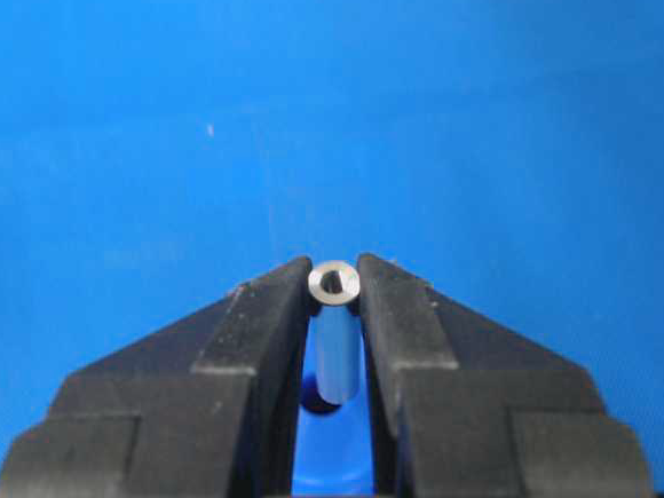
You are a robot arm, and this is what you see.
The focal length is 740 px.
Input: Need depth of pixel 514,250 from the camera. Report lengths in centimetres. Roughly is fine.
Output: 27 cm
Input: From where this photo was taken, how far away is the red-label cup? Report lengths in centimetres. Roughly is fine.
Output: I can't spot any red-label cup.
